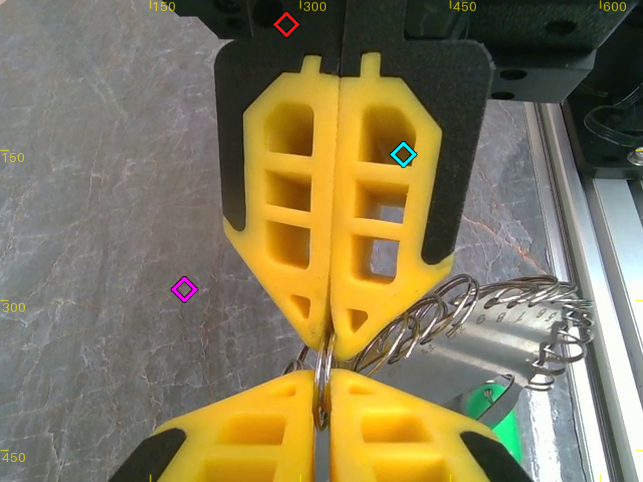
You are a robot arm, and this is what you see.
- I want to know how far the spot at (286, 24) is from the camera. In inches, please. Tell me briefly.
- It's about 3.0in away.
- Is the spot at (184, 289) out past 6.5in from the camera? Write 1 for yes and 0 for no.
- 1
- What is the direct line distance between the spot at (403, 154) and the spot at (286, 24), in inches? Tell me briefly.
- Around 1.4in.
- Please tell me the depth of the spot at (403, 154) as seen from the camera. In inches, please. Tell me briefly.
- Close to 3.5in.
